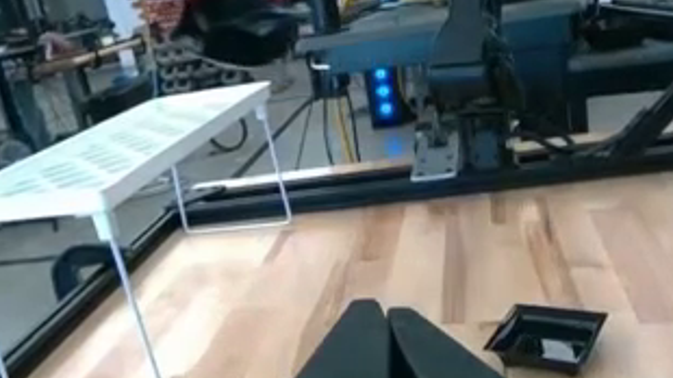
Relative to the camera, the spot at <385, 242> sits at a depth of 61 cm.
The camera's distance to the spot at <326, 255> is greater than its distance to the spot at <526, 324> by 17 cm.
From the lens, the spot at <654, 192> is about 59 cm away.
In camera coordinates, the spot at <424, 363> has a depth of 8 cm.
